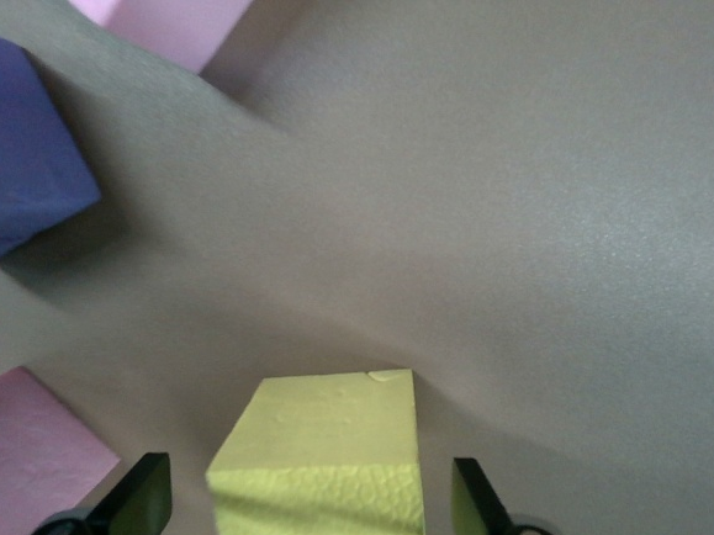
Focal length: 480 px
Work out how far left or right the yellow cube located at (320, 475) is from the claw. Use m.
0.005 metres right
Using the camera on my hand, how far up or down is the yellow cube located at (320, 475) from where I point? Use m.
0.019 metres up
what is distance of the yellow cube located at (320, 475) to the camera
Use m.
0.127 metres
